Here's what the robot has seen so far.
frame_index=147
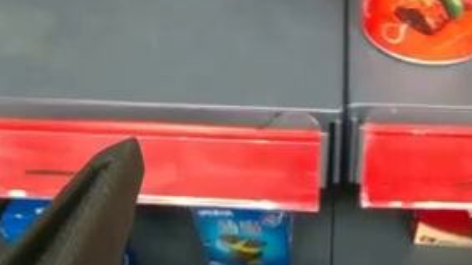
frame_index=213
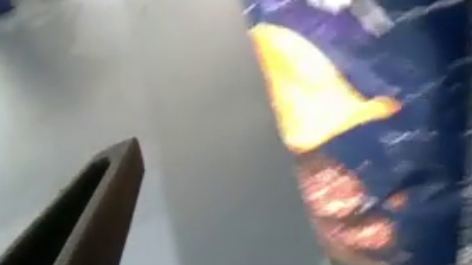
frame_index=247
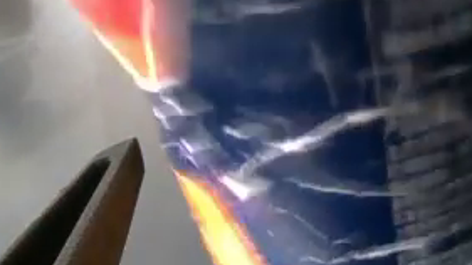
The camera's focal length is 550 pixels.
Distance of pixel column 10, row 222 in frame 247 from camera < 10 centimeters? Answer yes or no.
no

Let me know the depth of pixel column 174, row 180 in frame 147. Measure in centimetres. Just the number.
26.4

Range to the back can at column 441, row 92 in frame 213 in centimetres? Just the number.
9.8

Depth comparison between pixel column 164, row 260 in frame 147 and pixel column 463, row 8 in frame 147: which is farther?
pixel column 164, row 260 in frame 147

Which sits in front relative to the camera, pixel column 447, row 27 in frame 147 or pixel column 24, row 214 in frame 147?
pixel column 447, row 27 in frame 147

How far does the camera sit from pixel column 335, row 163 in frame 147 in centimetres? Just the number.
25.3

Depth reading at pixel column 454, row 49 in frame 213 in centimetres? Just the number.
9.1

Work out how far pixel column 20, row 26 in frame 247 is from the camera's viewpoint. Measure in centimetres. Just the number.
38.7

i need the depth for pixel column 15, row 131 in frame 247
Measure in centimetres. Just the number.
31.1

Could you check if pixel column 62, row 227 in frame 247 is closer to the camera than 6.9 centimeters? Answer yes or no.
no

